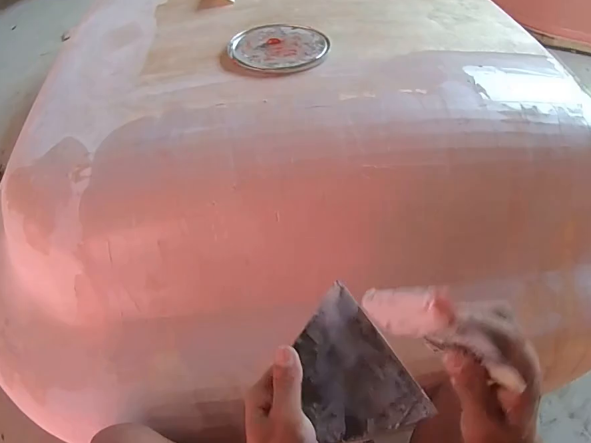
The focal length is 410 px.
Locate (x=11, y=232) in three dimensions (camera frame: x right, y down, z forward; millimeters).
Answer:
(-391, 2, 465)

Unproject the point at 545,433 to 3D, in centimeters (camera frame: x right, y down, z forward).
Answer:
(61.9, 49.5, 76.1)

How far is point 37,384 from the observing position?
0.475m

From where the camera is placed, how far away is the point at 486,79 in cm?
56.1

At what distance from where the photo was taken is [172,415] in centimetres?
47.2

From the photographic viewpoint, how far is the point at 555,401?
0.805 meters

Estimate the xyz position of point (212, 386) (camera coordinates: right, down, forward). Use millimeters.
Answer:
(-106, 208, 484)

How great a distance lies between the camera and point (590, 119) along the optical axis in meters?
0.526

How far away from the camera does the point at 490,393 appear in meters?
0.241

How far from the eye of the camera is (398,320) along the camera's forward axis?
23.9 cm

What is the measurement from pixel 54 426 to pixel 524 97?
868 mm

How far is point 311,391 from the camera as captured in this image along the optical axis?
12.65 inches

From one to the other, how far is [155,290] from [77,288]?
11.0 centimetres

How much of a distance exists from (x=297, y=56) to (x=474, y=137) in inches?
10.76

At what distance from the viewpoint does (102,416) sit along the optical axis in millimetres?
461
